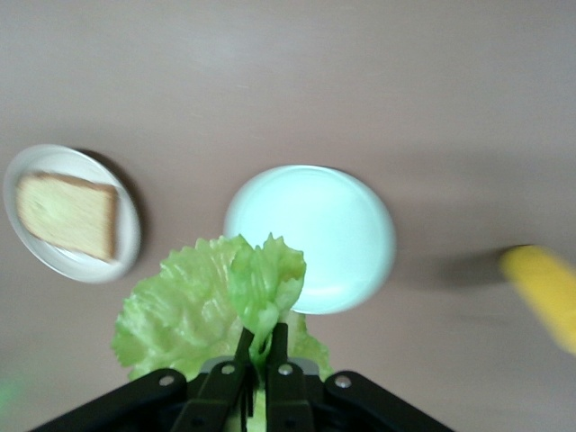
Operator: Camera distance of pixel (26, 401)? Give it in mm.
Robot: about 682 mm
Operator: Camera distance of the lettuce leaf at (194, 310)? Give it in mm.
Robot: about 162 mm
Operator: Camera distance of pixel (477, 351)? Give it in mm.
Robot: about 464 mm
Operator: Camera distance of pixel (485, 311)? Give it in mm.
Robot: about 443 mm
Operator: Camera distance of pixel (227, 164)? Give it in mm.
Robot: about 440 mm
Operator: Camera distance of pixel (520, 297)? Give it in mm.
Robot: about 427 mm
